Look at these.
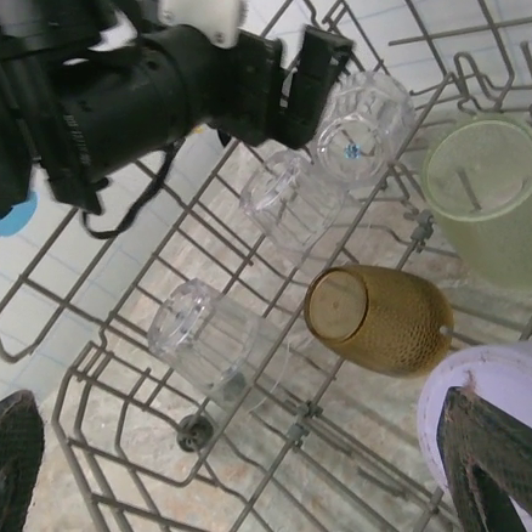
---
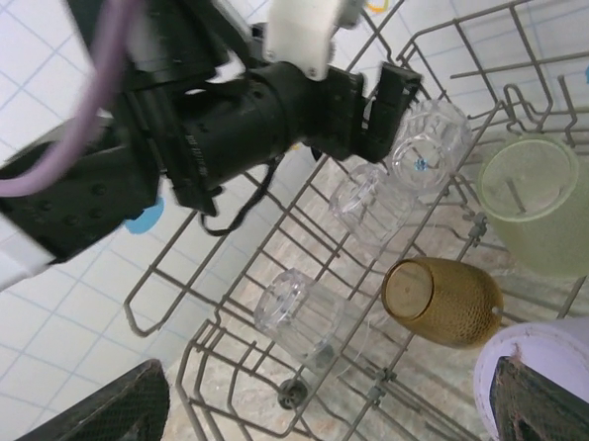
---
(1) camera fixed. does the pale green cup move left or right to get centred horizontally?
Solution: left
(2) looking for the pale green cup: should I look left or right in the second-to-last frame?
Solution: right
